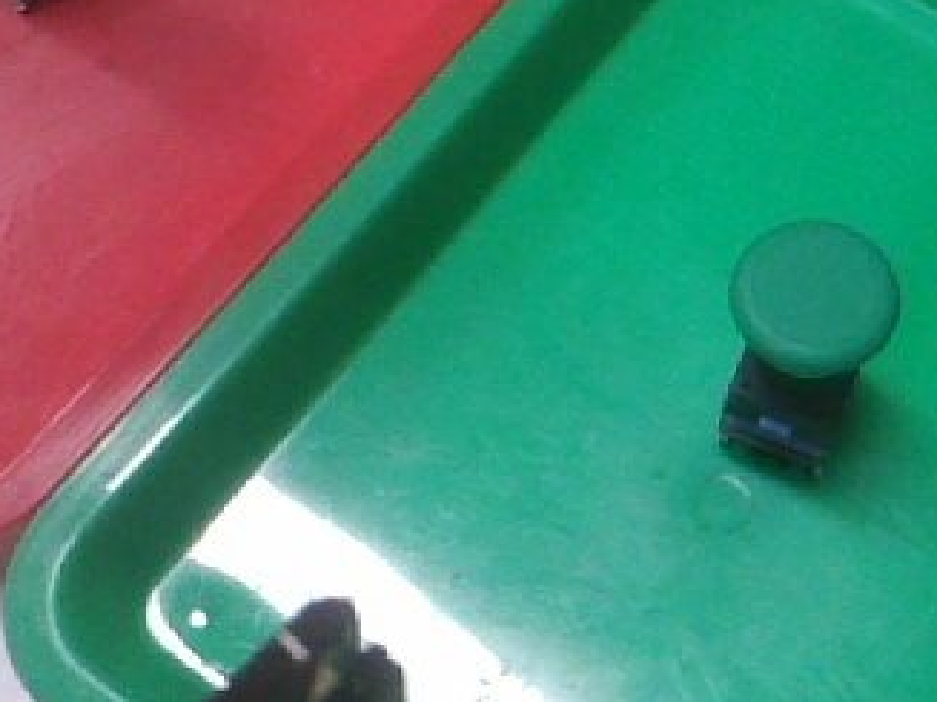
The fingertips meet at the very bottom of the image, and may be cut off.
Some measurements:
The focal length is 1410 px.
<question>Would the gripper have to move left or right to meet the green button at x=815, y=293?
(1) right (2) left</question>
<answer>1</answer>
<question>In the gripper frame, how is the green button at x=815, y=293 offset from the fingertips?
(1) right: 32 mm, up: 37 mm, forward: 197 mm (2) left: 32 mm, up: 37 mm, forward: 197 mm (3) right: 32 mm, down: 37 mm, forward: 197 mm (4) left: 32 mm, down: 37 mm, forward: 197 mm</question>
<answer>3</answer>
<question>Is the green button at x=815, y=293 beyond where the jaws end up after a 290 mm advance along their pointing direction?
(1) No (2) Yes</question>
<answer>1</answer>
